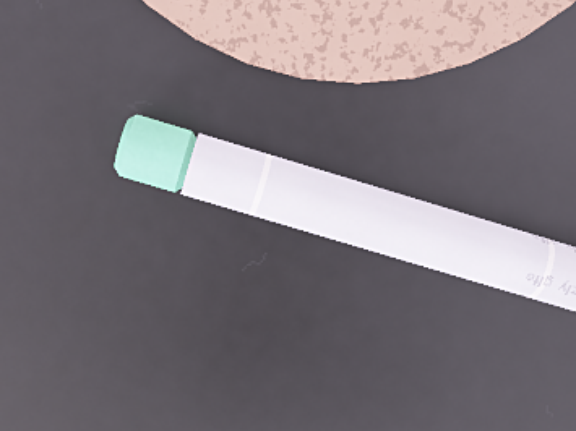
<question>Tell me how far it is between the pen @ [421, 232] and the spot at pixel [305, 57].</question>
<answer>3 cm.</answer>
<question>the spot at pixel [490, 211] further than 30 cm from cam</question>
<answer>No.</answer>
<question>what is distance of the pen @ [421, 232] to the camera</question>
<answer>14 cm.</answer>
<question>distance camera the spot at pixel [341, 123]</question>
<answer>15 cm.</answer>
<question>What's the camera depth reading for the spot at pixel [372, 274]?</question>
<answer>15 cm.</answer>
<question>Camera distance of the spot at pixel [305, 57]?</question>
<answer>14 cm.</answer>
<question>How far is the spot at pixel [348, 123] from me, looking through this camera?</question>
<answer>15 cm.</answer>
